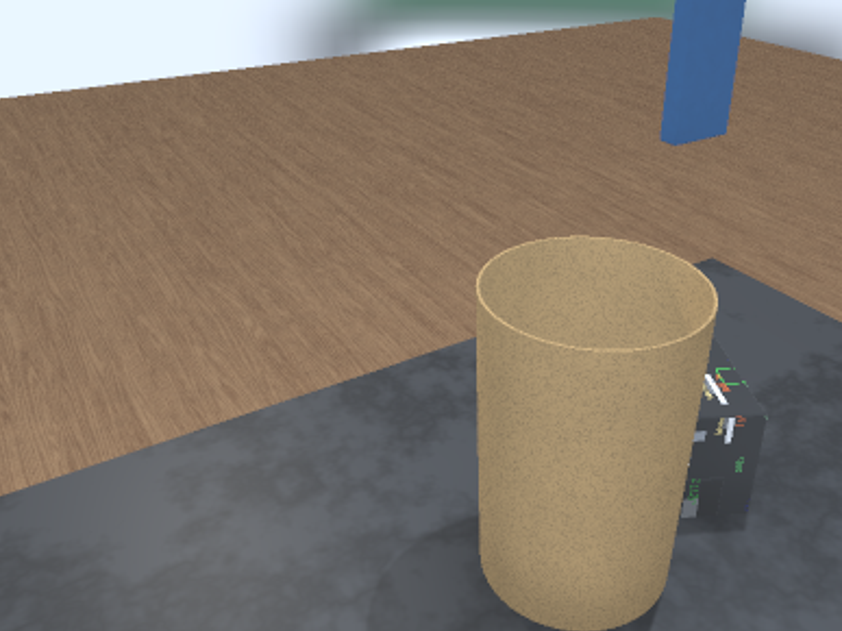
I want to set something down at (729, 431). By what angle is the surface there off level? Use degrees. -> 90
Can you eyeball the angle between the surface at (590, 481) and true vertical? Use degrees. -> 1
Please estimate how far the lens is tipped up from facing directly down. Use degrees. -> 60
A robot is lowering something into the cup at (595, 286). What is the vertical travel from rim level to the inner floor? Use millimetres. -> 145
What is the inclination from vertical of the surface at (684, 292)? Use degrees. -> 1
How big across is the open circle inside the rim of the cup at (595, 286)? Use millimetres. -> 96
